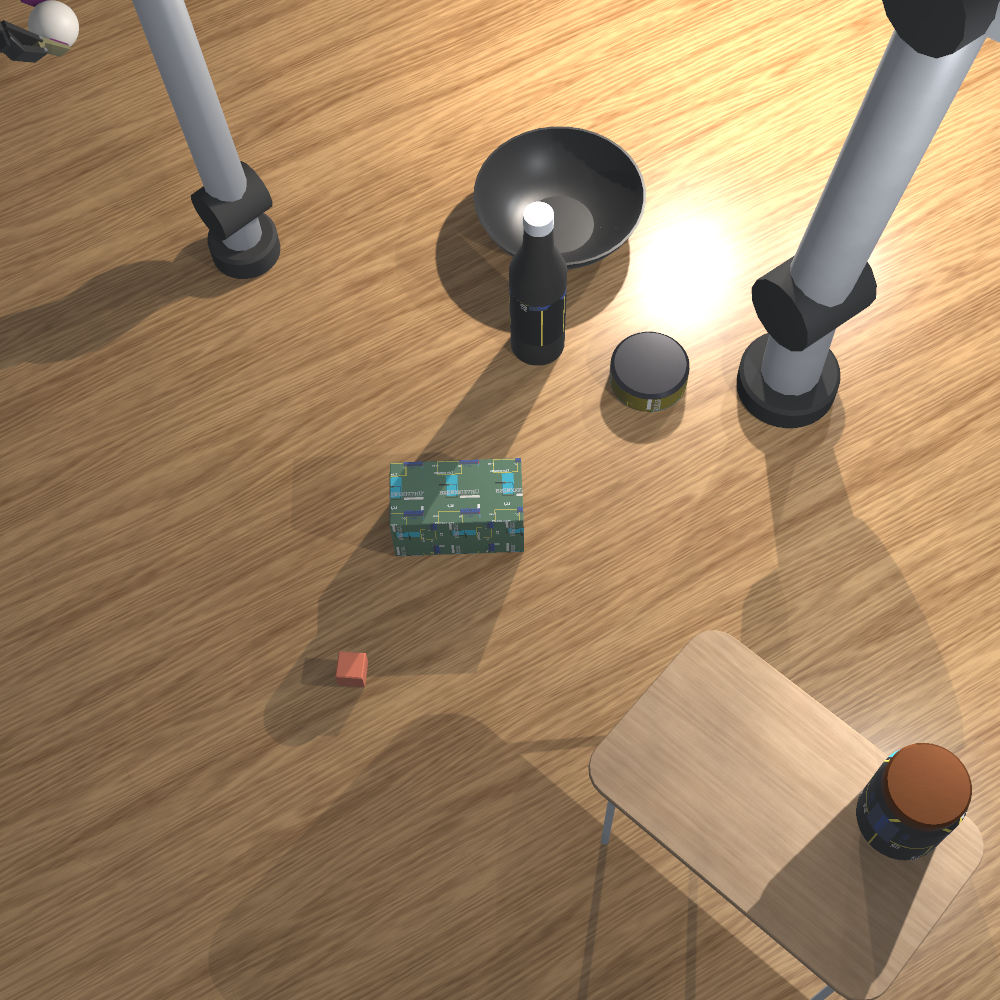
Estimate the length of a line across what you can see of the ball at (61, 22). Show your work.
Physical size ≈ 5.4 cm
Opposite edges: (31, 13), (78, 28)
Apparent size = √((78 - 31)² + (28 - 13)²) = 49 px
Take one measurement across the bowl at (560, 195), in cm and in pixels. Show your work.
Physical size ≈ 19.2 cm
Opposite edges: (477, 176), (642, 215)
Apparent size = √((642 - 477)² + (215 - 176)²) = 170 px
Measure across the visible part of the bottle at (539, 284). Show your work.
Physical size ≈ 5.8 cm
Opposite edges: (509, 284), (566, 284)
Apparent size = 566 - 509 = 57 px
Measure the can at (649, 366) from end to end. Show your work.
Physical size ≈ 8.8 cm
Opposite edges: (649, 332), (649, 411)
Apparent size = 411 - 332 = 79 px
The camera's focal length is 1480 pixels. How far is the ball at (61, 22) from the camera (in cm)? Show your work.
Depth = focal length × physical size / apparent size = 1480 × 5.4 / 49 = 163.1 cm
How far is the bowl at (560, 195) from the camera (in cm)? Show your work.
Depth = focal length × physical size / apparent size = 1480 × 19.2 / 170 = 167.2 cm
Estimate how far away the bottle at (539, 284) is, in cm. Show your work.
Depth = focal length × physical size / apparent size = 1480 × 5.8 / 57 = 150.6 cm
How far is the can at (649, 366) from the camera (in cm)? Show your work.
Depth = focal length × physical size / apparent size = 1480 × 8.8 / 79 = 164.9 cm
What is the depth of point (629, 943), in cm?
135.4
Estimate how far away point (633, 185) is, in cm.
168.3
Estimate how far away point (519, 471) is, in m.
1.488
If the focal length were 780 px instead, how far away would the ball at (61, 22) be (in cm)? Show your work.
Depth = focal length × physical size / apparent size = 780 × 5.4 / 49 = 86.0 cm
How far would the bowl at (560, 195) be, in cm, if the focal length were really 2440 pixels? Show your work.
Depth = focal length × physical size / apparent size = 2440 × 19.2 / 170 = 275.6 cm
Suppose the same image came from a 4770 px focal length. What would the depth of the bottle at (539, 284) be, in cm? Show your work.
Depth = focal length × physical size / apparent size = 4770 × 5.8 / 57 = 485.4 cm
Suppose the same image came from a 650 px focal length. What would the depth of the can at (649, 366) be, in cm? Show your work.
Depth = focal length × physical size / apparent size = 650 × 8.8 / 79 = 72.4 cm
